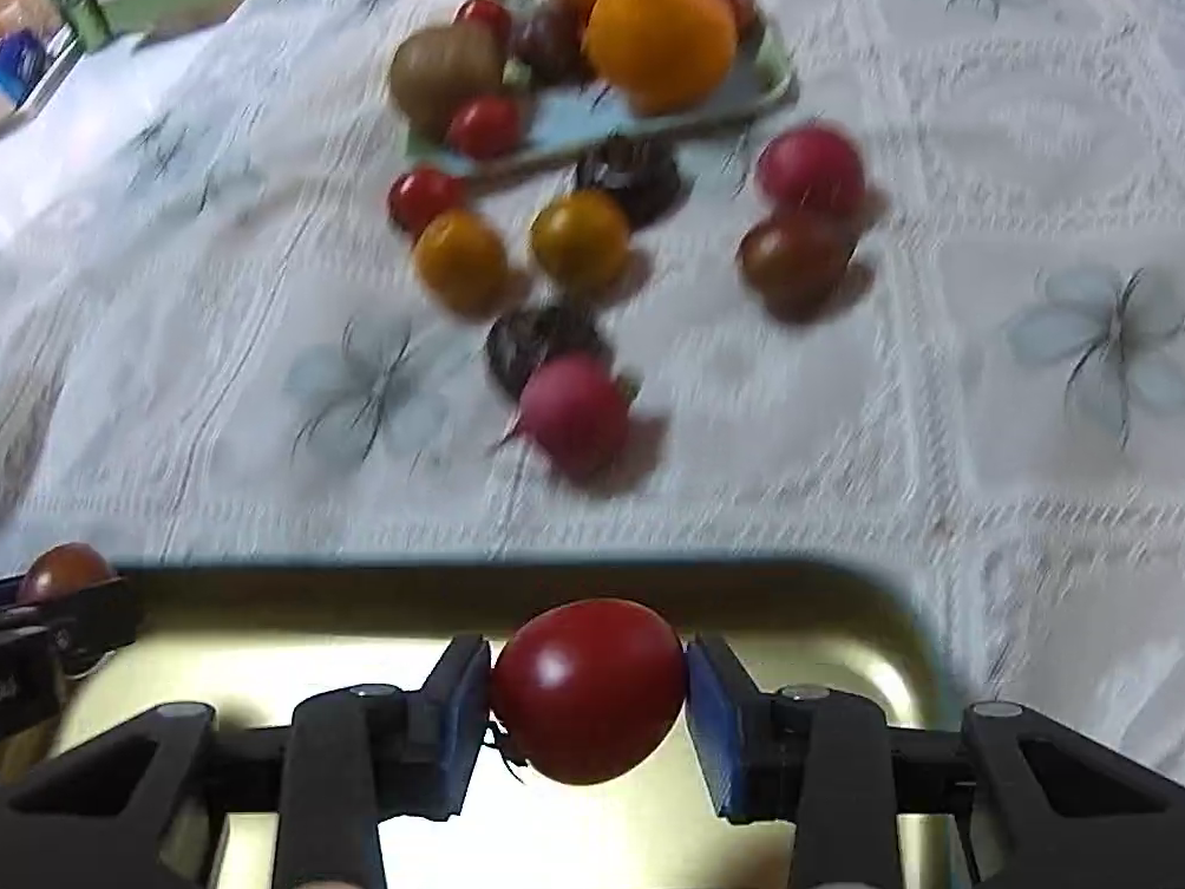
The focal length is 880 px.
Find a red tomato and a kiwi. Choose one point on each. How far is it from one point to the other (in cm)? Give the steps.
Red tomato: at (423, 194), depth ≈ 37.1 cm
Kiwi: at (442, 65), depth ≈ 39.6 cm
Gap in the image plane ≈ 7.4 cm
Depth gap = 39.6 − 37.1 = 2.5 cm
Straight-line distance = √(gap in the image plane² + depth gap²) = √(7.4² + 2.5²) = 7.8 cm
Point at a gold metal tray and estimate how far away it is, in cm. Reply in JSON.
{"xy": [246, 641], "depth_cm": 27.7}
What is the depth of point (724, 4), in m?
0.368
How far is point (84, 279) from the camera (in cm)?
39.7
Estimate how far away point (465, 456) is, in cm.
30.1
